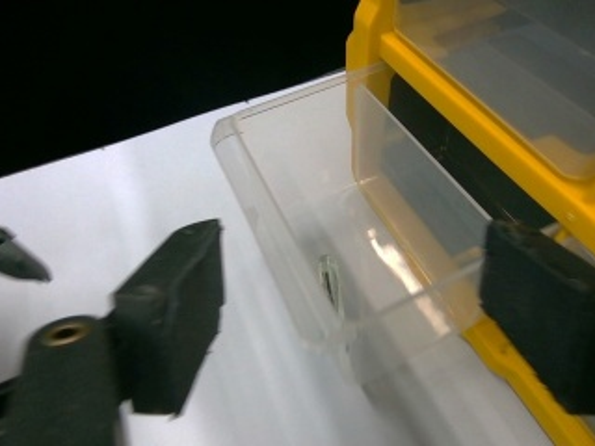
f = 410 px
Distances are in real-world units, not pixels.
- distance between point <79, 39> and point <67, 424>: 63.8 cm.
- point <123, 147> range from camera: 34.2 cm.
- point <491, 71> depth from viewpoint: 14.4 cm.
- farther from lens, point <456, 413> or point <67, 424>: Point <456, 413>.
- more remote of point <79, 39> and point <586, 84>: Point <79, 39>.
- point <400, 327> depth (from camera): 14.2 cm.
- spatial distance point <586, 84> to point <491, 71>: 3.8 cm.
